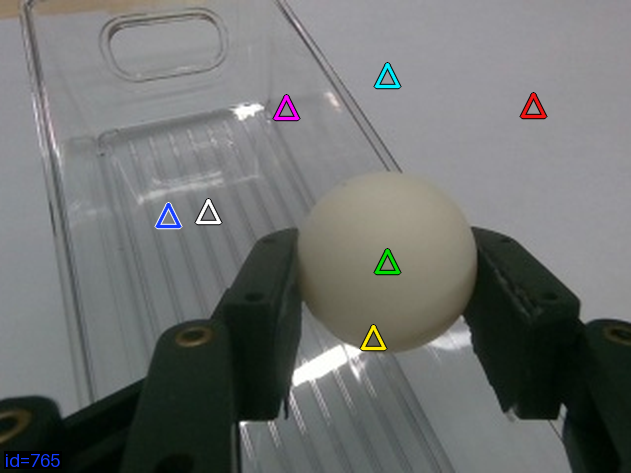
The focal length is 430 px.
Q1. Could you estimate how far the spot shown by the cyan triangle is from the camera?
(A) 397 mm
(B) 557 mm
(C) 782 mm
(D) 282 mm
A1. D

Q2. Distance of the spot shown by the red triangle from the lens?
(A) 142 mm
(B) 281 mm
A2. B

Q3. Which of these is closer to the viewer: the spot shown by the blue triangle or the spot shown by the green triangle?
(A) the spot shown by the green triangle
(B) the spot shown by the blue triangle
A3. A

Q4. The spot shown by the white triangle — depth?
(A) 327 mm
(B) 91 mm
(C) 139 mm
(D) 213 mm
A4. D

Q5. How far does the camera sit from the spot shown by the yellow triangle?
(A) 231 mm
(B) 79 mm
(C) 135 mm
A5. B

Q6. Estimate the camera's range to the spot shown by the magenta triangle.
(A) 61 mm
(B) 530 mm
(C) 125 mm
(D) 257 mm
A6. D

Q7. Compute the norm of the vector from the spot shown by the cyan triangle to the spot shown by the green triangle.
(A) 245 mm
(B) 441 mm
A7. A

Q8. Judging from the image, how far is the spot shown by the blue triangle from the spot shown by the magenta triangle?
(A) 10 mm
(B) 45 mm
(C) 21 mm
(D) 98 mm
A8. D

